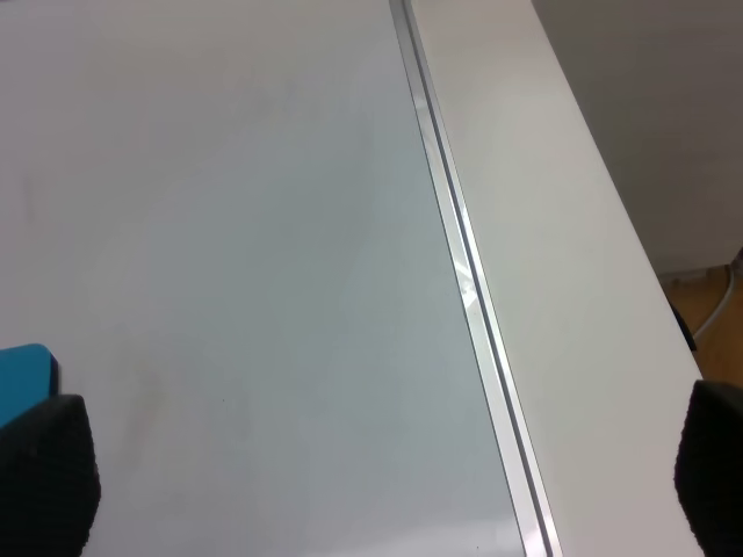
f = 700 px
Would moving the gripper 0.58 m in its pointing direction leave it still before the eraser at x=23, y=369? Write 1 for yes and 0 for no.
0
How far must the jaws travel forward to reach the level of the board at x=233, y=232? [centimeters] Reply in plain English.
Depth-wise, along the approach, the board at x=233, y=232 lies in front of the fingers by 35.5 cm.
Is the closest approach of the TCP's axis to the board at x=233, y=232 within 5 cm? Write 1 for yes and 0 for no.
0
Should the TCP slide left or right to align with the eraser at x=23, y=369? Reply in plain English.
Compared with the jaws, the eraser at x=23, y=369 is off to the left.
